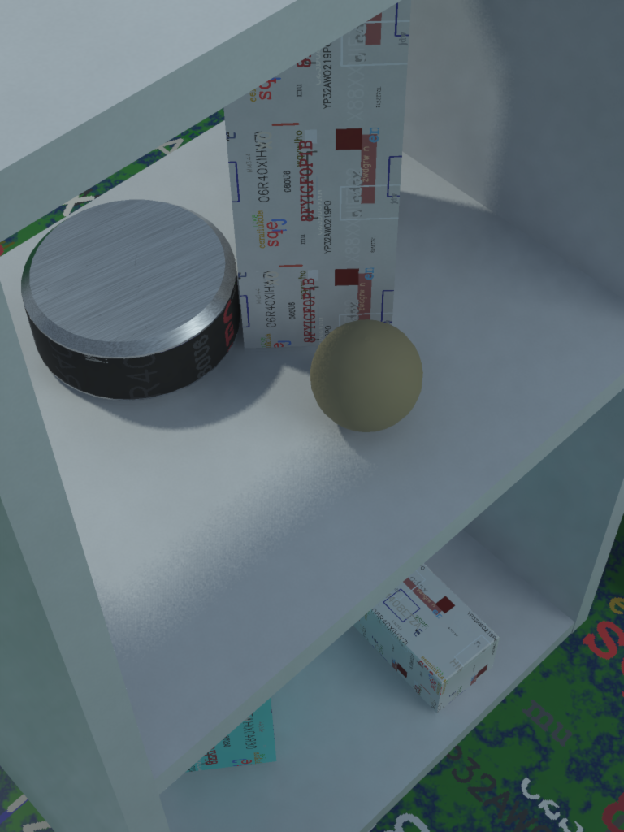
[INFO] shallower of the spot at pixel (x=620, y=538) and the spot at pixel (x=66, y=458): the spot at pixel (x=66, y=458)
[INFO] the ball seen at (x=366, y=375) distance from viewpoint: 45.2 cm
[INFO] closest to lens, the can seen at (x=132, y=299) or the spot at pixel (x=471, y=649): the can seen at (x=132, y=299)
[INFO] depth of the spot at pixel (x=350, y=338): 45.8 cm
